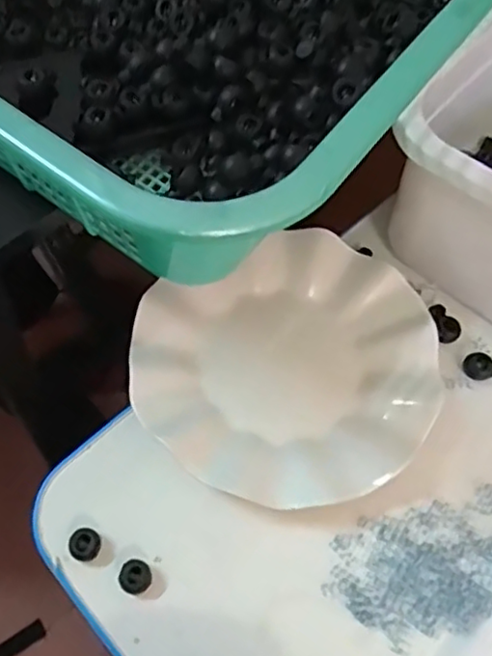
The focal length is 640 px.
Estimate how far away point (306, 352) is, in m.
0.38
